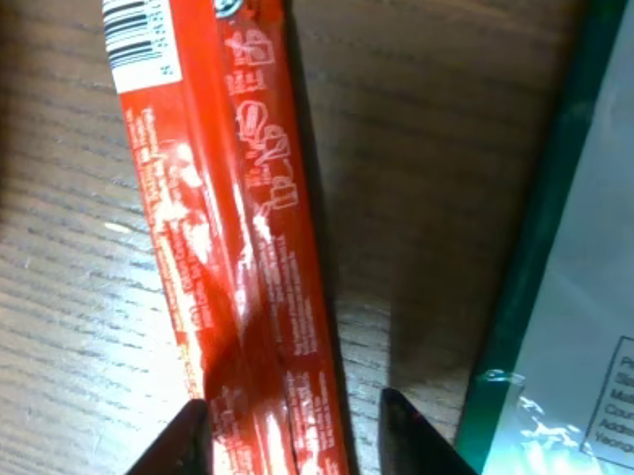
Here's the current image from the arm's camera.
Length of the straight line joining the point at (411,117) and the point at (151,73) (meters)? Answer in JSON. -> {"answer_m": 0.044}
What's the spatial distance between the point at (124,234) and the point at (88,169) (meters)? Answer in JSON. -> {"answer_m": 0.014}
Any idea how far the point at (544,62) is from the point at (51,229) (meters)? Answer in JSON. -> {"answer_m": 0.097}
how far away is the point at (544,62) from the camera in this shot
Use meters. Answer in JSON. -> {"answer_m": 0.088}
